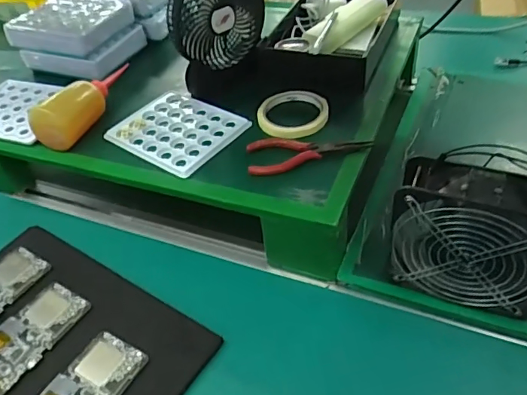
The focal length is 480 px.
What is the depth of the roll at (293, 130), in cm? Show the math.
Edge pixels: (256, 114), (329, 114)
Physical size parallel to the image plane ≈ 9.8 cm
Size in pixels = 329 − 256 = 73 px
Depth = focal length × physical size ÷ size in pixels = 480 × 9.8 ÷ 73 = 64.4 cm
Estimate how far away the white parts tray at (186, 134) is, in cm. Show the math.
Edge pixels: (104, 138), (251, 123)
Physical size parallel to the image plane ≈ 20.1 cm
Size in pixels = √((251 − 104)² + (138 − 123)²) = 148 px
Depth = focal length × physical size ÷ size in pixels = 480 × 20.1 ÷ 148 = 65.2 cm
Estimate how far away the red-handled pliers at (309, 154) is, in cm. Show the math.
Edge pixels: (247, 151), (373, 142)
Physical size parallel to the image plane ≈ 15.5 cm
Size in pixels = √((373 − 247)² + (151 − 142)²) = 126 px
Depth = focal length × physical size ÷ size in pixels = 480 × 15.5 ÷ 126 = 59.0 cm
